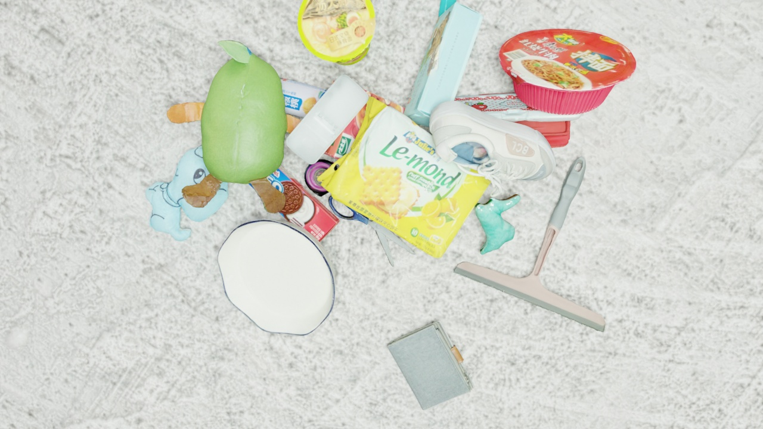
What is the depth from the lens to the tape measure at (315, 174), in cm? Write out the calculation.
Opposite edges: (320, 159), (320, 196)
True span parallel to the image plane ≈ 6.0 cm
Apparent span = 196 - 159 = 37 px
Focal length ≈ 550 px
Distance = focal length × true span / apparent span = 550 × 6.0 / 37 = 89.2 cm
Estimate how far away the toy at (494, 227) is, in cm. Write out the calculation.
Opposite edges: (492, 198), (492, 250)
True span parallel to the image plane ≈ 8.3 cm
Apparent span = 250 - 198 = 52 px
Distance = focal length × true span / apparent span = 550 × 8.3 / 52 = 87.8 cm
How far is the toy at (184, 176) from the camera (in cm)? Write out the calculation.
Opposite edges: (151, 227), (209, 173)
True span parallel to the image plane ≈ 13.1 cm
Apparent span = √((209 - 151)² + (227 - 173)²) = 79 px
Distance = focal length × true span / apparent span = 550 × 13.1 / 79 = 91.2 cm
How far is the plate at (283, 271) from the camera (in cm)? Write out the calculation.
Opposite edges: (221, 276), (334, 276)
True span parallel to the image plane ≈ 18.2 cm
Apparent span = 334 - 221 = 113 px
Distance = focal length × true span / apparent span = 550 × 18.2 / 113 = 88.6 cm
